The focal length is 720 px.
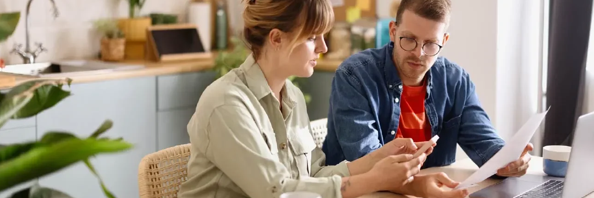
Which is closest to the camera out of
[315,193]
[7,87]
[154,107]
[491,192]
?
[315,193]

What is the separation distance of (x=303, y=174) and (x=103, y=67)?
1.81 m

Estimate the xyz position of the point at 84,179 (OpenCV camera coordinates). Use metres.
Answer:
(-0.87, 0.33, 2.95)

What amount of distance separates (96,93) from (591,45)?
2.01 meters

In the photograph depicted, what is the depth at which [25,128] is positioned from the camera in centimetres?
273

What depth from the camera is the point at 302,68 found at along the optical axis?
1.66m

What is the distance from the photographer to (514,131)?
317 centimetres

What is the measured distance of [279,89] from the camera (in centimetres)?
172

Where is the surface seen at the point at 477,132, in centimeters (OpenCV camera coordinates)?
(51, 9, 205)

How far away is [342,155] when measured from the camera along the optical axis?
2.05 meters

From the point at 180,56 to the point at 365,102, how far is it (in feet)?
5.78

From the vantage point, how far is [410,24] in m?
1.96

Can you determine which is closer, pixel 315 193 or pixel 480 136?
pixel 315 193

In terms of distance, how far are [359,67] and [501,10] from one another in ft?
4.07

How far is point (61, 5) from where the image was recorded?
3449 millimetres

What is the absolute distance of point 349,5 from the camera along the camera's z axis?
3.73m

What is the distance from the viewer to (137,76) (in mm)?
3114

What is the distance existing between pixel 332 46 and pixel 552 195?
7.12 ft

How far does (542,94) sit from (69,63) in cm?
213

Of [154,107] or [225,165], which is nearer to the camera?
[225,165]

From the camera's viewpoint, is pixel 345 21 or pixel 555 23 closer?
pixel 555 23

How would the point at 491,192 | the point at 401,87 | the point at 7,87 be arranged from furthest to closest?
the point at 7,87
the point at 401,87
the point at 491,192

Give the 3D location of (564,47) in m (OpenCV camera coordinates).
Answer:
(1.07, -0.21, 2.91)
